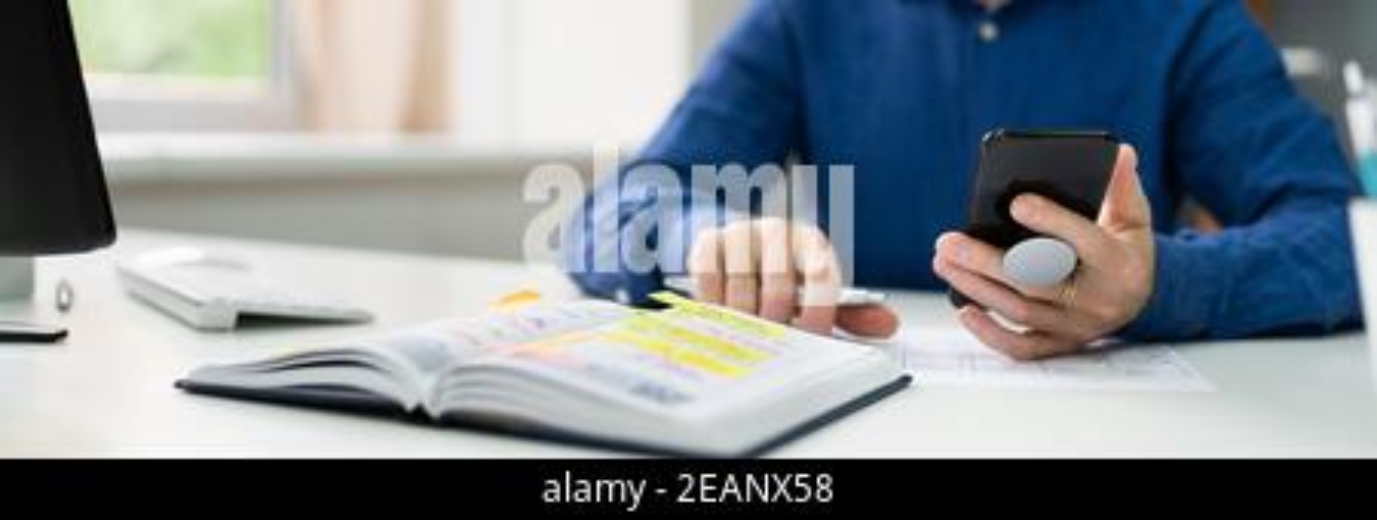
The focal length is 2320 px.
<question>How long is the open planner in reality?</question>
<answer>~0.315 m.</answer>
<question>Ignore everything else; how wide is the black smartphone?</question>
<answer>~0.061 m.</answer>
<question>Which lies at a shorter distance from the camera: the black smartphone or the keyboard?</question>
<answer>The black smartphone.</answer>
